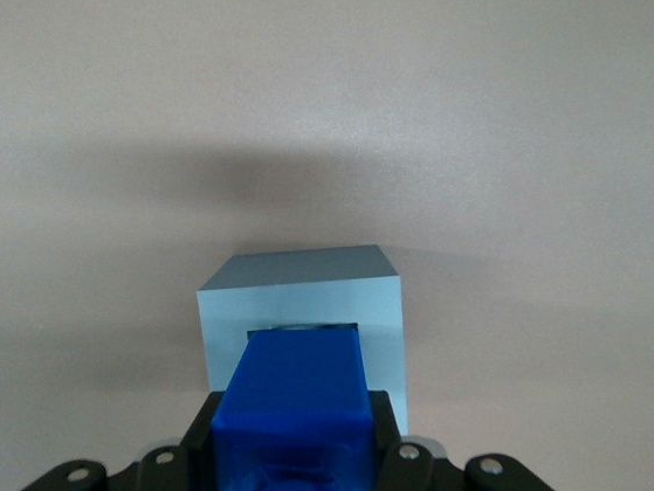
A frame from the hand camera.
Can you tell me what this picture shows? A blue and black gripper is in front of a pale blue box-like object on a plain, light-coloured surface.
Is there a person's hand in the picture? No, there is no hand in view.
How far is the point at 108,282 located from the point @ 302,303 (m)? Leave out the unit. 0.146
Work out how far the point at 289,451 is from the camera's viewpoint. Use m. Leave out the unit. 0.122
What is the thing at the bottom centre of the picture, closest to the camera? Part of a robot gripper
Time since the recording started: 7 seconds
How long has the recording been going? 7 seconds
